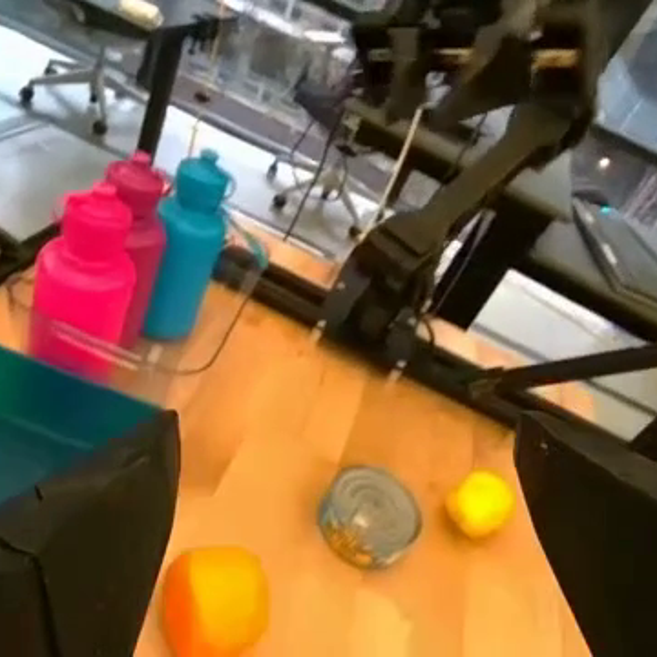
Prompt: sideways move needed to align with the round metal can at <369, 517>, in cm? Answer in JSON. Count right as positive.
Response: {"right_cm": 6.0}

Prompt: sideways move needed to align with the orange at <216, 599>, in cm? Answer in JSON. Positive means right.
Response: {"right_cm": -5.9}

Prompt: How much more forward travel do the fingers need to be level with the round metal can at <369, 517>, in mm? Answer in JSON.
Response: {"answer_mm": 337}

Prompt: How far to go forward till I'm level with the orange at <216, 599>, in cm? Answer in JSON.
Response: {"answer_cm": 21.2}

